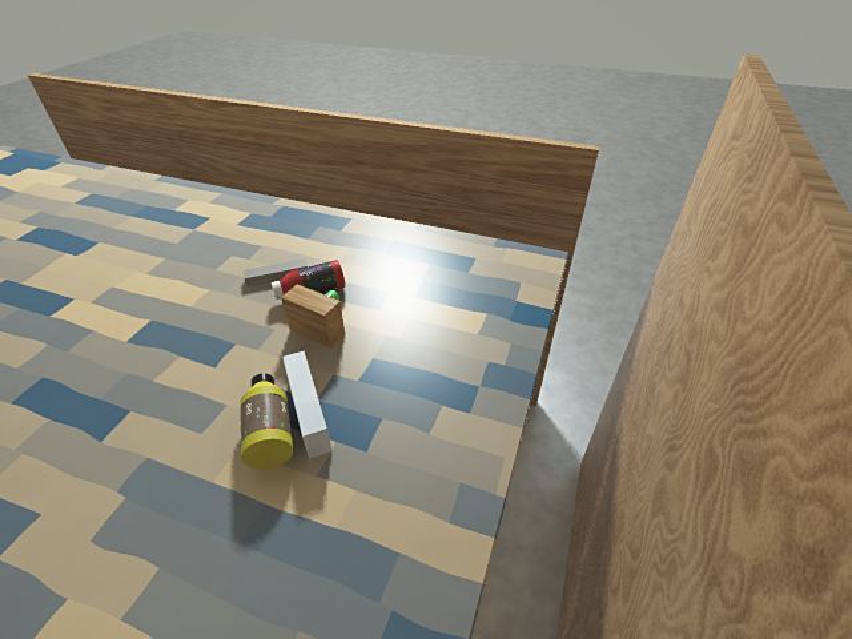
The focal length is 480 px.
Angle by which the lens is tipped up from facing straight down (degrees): 48 degrees
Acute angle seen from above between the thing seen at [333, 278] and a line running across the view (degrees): 25 degrees
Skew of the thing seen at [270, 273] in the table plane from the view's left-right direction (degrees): 19 degrees
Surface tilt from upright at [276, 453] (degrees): 0 degrees
